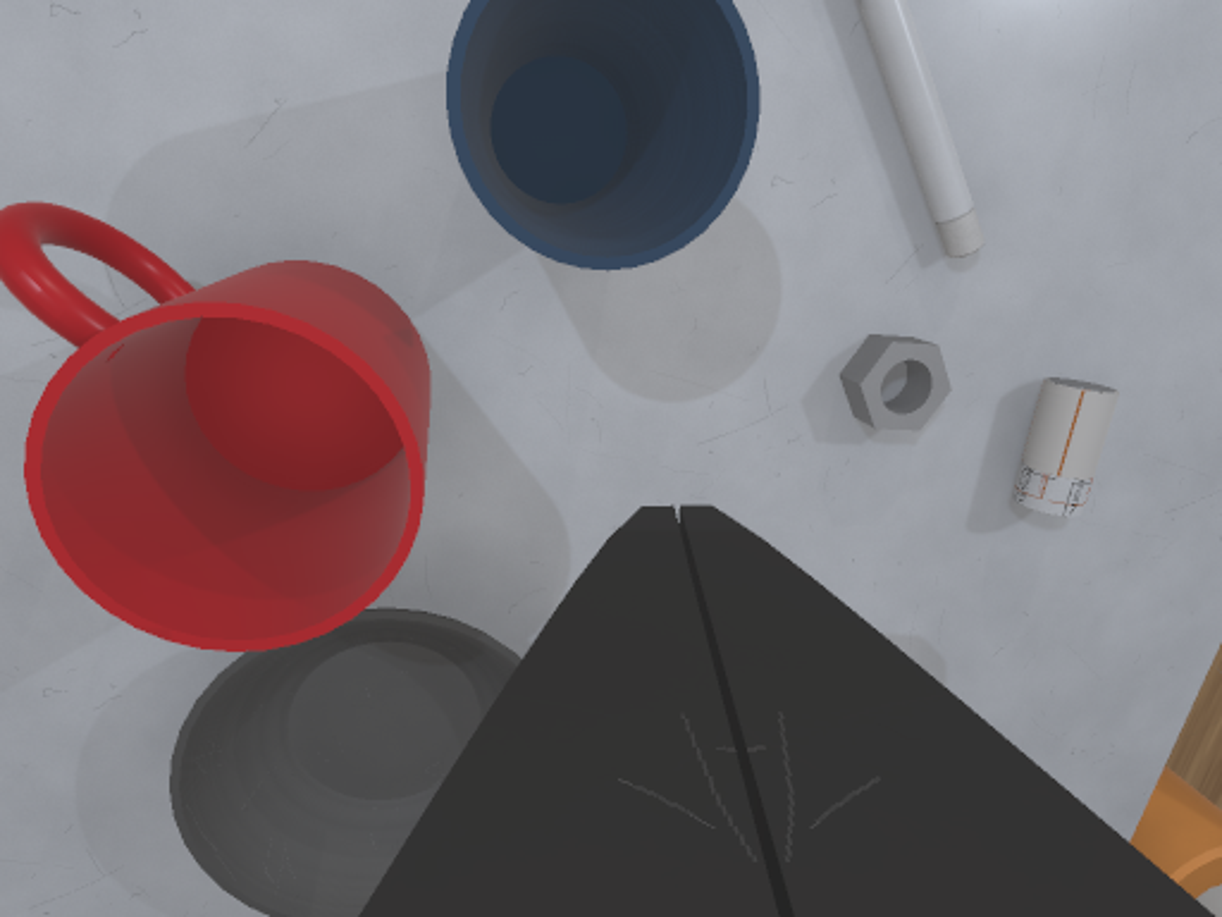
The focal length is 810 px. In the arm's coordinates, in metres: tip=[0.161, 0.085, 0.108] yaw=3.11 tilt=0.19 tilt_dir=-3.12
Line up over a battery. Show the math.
Battery: at (1065, 445)
Where the gripper would land: (542, 339)
Error right in the image: about 0.195 m
Error up in the image: about -0.043 m
Image right, in the arm's axes = (cos(yaw), sin(yaw)) = (cos(3.11), sin(3.11)) = (-1.000, 0.032)
Image up, in the arm's axes = (-sin(yaw), cos(yaw)) = (-0.032, -1.000)
Move = error right * image right + error up * image up = 0.195 * (-1.000, 0.032) + (-0.043) * (-0.032, -1.000) = (-0.194, 0.049) m
New position = tip + move = (0.161, 0.085) + (-0.194, 0.049) = (-0.033, 0.134) m
Length of the move = sqrt((-0.194)^2 + 0.049^2) = 0.200 m
Already lined up (within 0.02 m)? 0.200 >= 0.02, so no
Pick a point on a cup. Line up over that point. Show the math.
Cup: at (602, 122)
Where the gripper would land: (542, 339)
Error right in the image: about 0.021 m
Error up in the image: about 0.070 m
Image right, in the arm's axes = (cos(yaw), sin(yaw)) = (cos(3.11), sin(3.11)) = (-1.000, 0.032)
Image up, in the arm's axes = (-sin(yaw), cos(yaw)) = (-0.032, -1.000)
Move = error right * image right + error up * image up = 0.021 * (-1.000, 0.032) + 0.070 * (-0.032, -1.000) = (-0.023, -0.069) m
New position = tip + move = (0.161, 0.085) + (-0.023, -0.069) = (0.138, 0.016) m
Length of the move = sqrt((-0.023)^2 + (-0.069)^2) = 0.073 m
Already lined up (within 0.02 m)? 0.073 >= 0.02, so no
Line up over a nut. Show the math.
Nut: at (915, 390)
Where the gripper would land: (542, 339)
Error right in the image: about 0.140 m
Error up in the image: about -0.023 m
Image right, in the arm's axes = (cos(yaw), sin(yaw)) = (cos(3.11), sin(3.11)) = (-1.000, 0.032)
Image up, in the arm's axes = (-sin(yaw), cos(yaw)) = (-0.032, -1.000)
Move = error right * image right + error up * image up = 0.140 * (-1.000, 0.032) + (-0.023) * (-0.032, -1.000) = (-0.139, 0.027) m
New position = tip + move = (0.161, 0.085) + (-0.139, 0.027) = (0.022, 0.112) m
Length of the move = sqrt((-0.139)^2 + 0.027^2) = 0.142 m
Already lined up (within 0.02 m)? 0.142 >= 0.02, so no
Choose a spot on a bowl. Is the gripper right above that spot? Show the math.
Bowl: at (328, 755)
Where the gripper would land: (542, 339)
Error right in the image: about -0.087 m
Error up in the image: about -0.156 m
Image right, in the arm's axes = (cos(yaw), sin(yaw)) = (cos(3.11), sin(3.11)) = (-1.000, 0.032)
Image up, in the arm's axes = (-sin(yaw), cos(yaw)) = (-0.032, -1.000)
Move = error right * image right + error up * image up = -0.087 * (-1.000, 0.032) + (-0.156) * (-0.032, -1.000) = (0.092, 0.153) m
New position = tip + move = (0.161, 0.085) + (0.092, 0.153) = (0.253, 0.238) m
Length of the move = sqrt(0.092^2 + 0.153^2) = 0.179 m
Lined up (within 0.02 m)? 0.179 >= 0.02, so no
